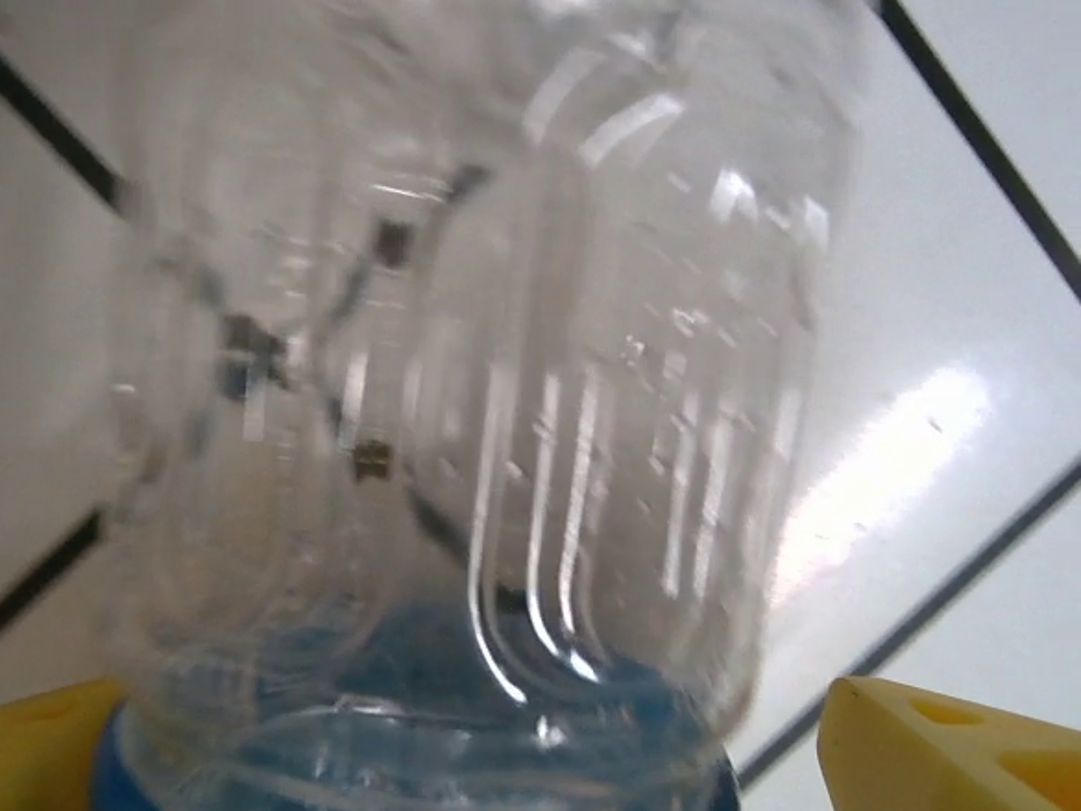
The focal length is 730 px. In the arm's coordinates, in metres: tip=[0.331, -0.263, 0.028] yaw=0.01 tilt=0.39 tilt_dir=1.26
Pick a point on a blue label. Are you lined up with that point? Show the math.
Blue label: pixel (435, 765)
Going straight down, the gripper lands at: (492, 694)
Error right in the picture ≈ -0.009 m
Error up in the picture ≈ -0.005 m
Picture right, in the arm's axes = (cos(yaw), sin(yaw)) = (cos(0.01), sin(0.01)) = (1.000, 0.010)
Picture up, in the arm's axes = (-sin(yaw), cos(yaw)) = (-0.010, 1.000)
Move = error right × picture right + error up × picture up = -0.009 × (1.000, 0.010) + (-0.005) × (-0.010, 1.000) = (-0.009, -0.005) m
Goal = tip + move = (0.331, -0.263) + (-0.009, -0.005) = (0.322, -0.268) m
Distance to move = √((-0.009)² + (-0.005)²) = 0.010 m
Lined up (within 0.02 m)? 0.010 < 0.02, so yes
